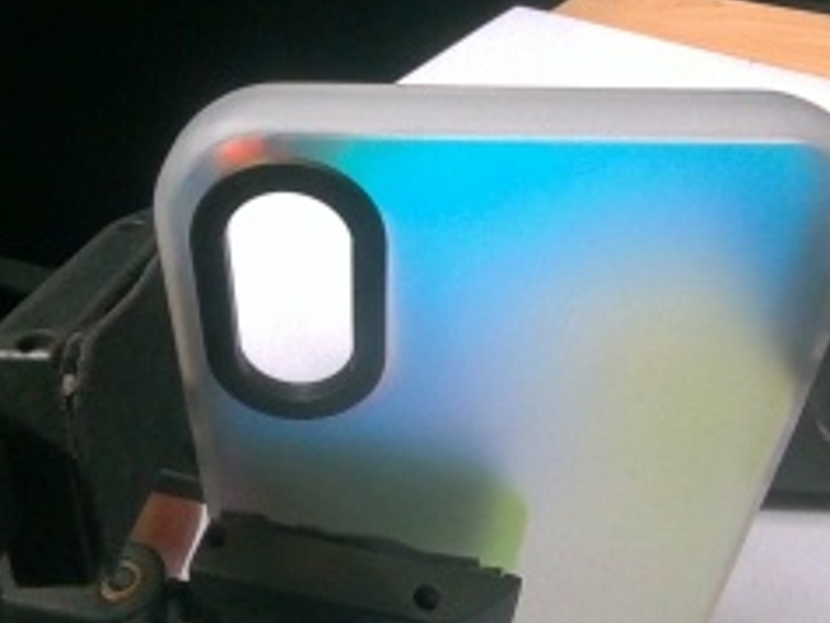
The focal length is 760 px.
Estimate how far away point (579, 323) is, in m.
0.076
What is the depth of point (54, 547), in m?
0.067
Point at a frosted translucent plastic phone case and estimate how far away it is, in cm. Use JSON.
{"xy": [607, 236], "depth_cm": 7.2}
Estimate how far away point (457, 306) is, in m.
0.075
